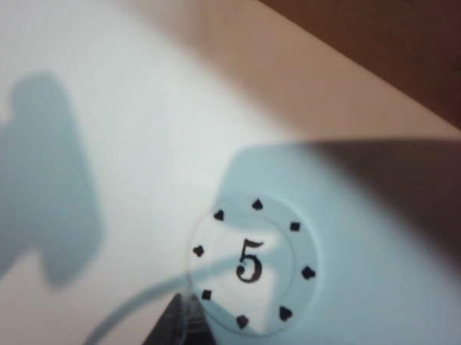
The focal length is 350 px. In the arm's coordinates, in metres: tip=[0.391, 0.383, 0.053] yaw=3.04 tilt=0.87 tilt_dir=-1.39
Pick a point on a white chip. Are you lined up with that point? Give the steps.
White chip: pixel (254, 269)
Where the gripper would land if lowered vertically: (198, 292)
Offset right in the picture: about 0.017 m
Offset up in the picture: about 0.007 m
Picture right, in the arm's axes = (cos(yaw), sin(yaw)) = (cos(3.04), sin(3.04)) = (-0.995, 0.101)
Picture up, in the arm's axes = (-sin(yaw), cos(yaw)) = (-0.101, -0.995)
Move = offset right * picture right + offset up * picture up = 0.017 * (-0.995, 0.101) + 0.007 * (-0.101, -0.995) = (-0.018, -0.005) m
Target = tip + move = (0.391, 0.383) + (-0.018, -0.005) = (0.373, 0.378) m
Length of the move = sqrt((-0.018)^2 + (-0.005)^2) = 0.019 m
Lined up (within 0.02 m)? 0.019 < 0.02, so yes
